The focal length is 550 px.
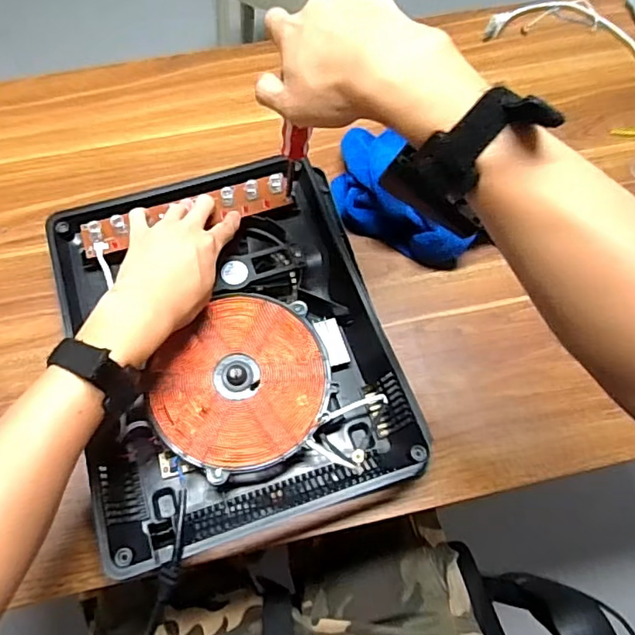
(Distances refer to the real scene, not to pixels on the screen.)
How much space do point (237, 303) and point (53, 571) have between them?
0.901ft

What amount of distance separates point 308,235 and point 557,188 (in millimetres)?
309

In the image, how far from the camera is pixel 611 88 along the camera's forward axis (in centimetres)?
71.7

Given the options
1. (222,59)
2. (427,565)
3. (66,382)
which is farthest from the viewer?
(222,59)

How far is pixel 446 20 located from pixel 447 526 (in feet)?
2.513

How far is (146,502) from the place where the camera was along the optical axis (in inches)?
18.23

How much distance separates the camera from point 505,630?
733 millimetres

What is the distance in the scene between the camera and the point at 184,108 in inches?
26.21

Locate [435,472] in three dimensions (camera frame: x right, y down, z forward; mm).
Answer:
(106, 141, 512)

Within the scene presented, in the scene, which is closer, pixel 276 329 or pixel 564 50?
pixel 276 329

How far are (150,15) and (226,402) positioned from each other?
2.466m

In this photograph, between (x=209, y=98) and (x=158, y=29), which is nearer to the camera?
(x=209, y=98)

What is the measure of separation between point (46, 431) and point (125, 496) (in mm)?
164

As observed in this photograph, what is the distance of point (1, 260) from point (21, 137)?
0.544 ft

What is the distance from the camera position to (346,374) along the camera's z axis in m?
0.520

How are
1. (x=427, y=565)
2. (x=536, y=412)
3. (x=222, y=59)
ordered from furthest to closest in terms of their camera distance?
(x=222, y=59) → (x=427, y=565) → (x=536, y=412)

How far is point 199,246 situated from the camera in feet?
1.476

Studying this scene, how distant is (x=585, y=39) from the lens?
0.756 meters

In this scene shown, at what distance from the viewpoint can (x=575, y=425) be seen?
0.533 m

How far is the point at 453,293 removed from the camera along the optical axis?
1.893 feet

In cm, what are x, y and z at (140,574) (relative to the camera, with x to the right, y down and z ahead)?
(-13.1, 18.9, 40.3)

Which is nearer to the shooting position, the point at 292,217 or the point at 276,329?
the point at 276,329

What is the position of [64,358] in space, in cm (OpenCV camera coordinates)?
(-17.8, 2.9, 37.8)
